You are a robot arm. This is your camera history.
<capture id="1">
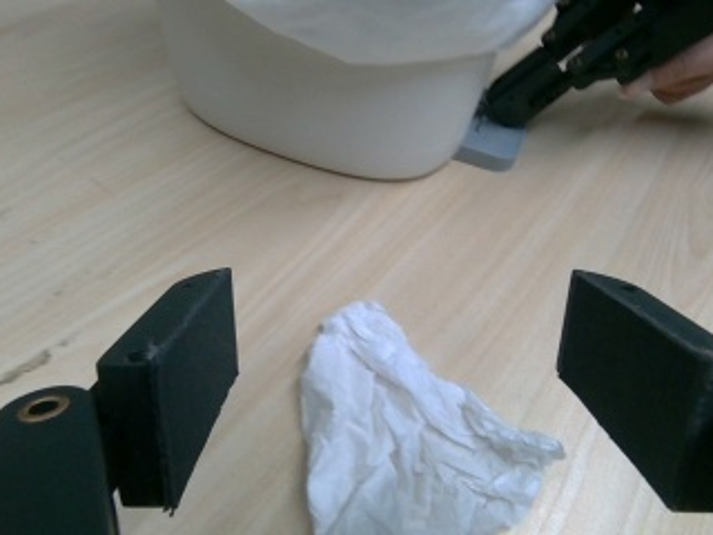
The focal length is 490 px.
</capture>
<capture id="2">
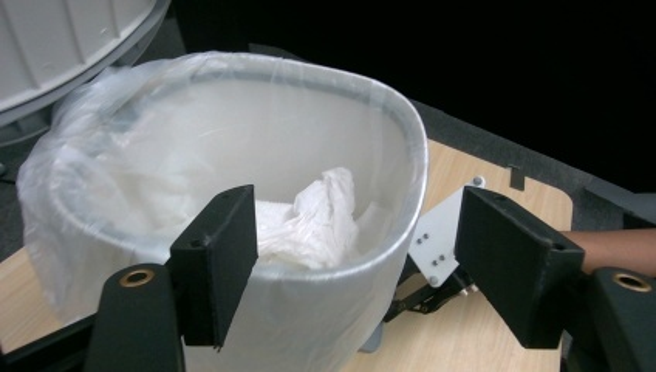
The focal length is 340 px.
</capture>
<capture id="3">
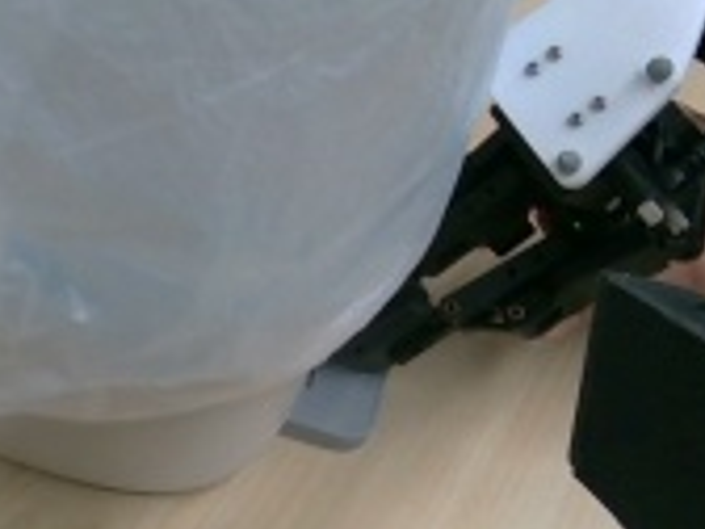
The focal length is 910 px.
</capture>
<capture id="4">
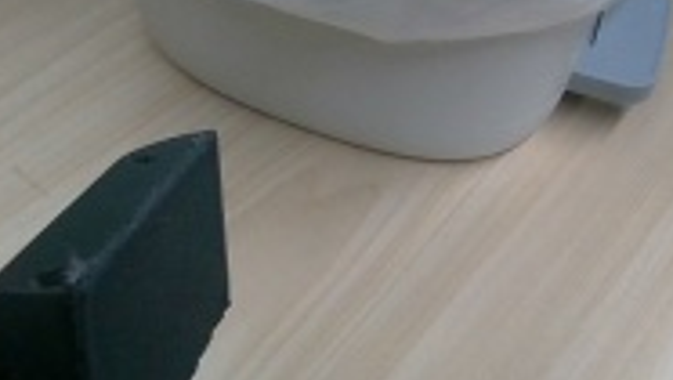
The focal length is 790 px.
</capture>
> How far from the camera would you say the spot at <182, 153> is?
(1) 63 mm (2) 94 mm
2
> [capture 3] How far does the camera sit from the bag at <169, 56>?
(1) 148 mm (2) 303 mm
1
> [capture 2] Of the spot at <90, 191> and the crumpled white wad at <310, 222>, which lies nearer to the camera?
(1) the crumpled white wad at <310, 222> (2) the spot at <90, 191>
2
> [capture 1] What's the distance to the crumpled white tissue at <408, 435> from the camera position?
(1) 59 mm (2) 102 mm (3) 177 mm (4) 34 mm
3
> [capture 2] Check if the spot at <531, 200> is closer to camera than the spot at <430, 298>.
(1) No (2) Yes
1
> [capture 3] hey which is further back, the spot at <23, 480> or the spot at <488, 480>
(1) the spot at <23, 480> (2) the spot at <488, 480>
2
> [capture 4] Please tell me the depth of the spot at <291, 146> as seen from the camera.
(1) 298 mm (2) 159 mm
1
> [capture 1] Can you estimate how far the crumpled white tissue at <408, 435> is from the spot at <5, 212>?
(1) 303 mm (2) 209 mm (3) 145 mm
2
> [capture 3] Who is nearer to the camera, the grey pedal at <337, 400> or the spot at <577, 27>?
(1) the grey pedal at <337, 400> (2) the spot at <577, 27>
2
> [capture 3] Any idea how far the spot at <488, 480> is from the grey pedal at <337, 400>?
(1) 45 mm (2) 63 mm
2
